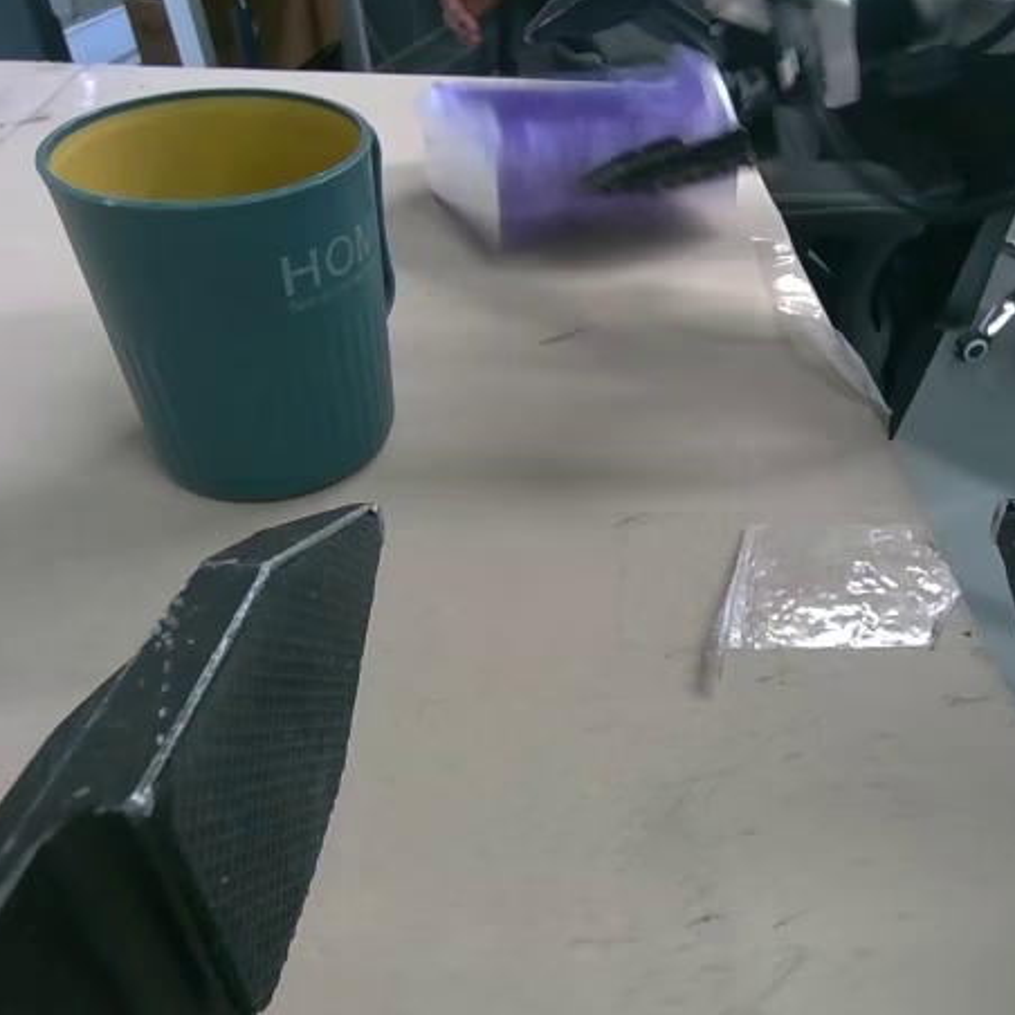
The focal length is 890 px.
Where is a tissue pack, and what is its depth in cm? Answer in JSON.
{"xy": [578, 149], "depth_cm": 37.1}
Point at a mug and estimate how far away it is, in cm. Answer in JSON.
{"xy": [234, 288], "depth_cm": 22.4}
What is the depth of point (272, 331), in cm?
23.5
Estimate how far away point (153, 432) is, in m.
0.259
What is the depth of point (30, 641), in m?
0.216
